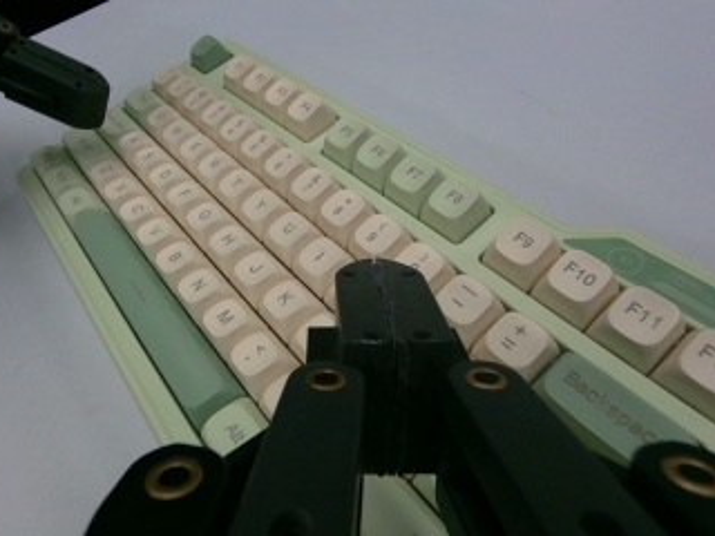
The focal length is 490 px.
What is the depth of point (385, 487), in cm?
11.7
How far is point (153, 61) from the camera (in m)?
0.350
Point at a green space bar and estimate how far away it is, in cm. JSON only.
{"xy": [202, 385], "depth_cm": 14.8}
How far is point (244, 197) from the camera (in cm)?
19.5
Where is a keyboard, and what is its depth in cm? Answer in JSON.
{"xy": [240, 184], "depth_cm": 19.8}
